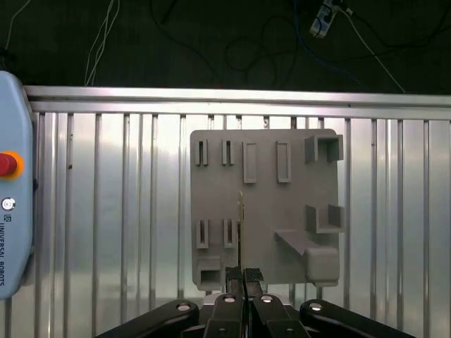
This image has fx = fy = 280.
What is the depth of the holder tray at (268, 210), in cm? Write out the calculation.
Physical span: about 21.8 cm
Edges: (266, 128), (268, 283)
Apparent span = sqrt((268 - 266)^2 + (283 - 128)^2) = 155 px
Distance from the camera = focal length * physical span / apparent span = 280 * 21.8 / 155 = 39.4 cm
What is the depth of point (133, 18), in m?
1.23
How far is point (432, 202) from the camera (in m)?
0.41
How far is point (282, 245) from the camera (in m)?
0.39
